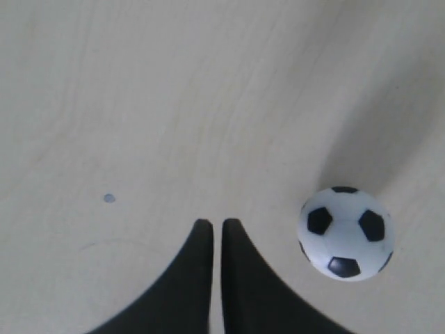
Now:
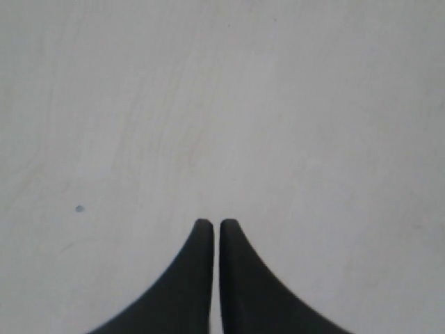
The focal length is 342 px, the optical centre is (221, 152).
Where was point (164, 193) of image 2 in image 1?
[223, 193]
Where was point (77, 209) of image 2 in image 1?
[105, 198]
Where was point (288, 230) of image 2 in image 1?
[389, 271]
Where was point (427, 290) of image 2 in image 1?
out of view
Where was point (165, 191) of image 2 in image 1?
[226, 192]
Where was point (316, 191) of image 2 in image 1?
[441, 224]
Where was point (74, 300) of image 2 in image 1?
[89, 312]
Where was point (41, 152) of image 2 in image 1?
[67, 114]
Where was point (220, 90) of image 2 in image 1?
[328, 57]
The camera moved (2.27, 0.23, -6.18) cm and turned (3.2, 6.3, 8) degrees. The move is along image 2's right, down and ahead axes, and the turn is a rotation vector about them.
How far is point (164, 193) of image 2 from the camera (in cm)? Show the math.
In image 1: (223, 193)
Lens distortion: small
Corrected for the turn = (223, 193) rotated by (-3.2, -6.3, -8) degrees = (192, 215)
Shift in x = 192 − 164 = 28 px
Pixels from centre = 192 − 221 = -29 px
Depth = (focal length × move right − pixels from centre × move ahead) ÷ shift = (342 × 2.27 − (-29) × (-6.18)) ÷ 28 = (776.34 − 179.22) ÷ 28 = 597.12 ÷ 28 = 21.3 cm
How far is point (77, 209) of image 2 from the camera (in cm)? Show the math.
In image 1: (105, 198)
Lens distortion: small
Corrected for the turn = (105, 198) rotated by (-3.2, -6.3, -8) degrees = (69, 239)
Shift in y = 239 − 209 = 30 px
Pixels from centre = 239 − 152 = 87 px
Depth = (focal length × move down − pixels from centre × move ahead) ÷ shift = (342 × 0.23 − 87 × (-6.18)) ÷ 30 = (78.66 − (-537.66)) ÷ 30 = 616.32 ÷ 30 = 20.5 cm
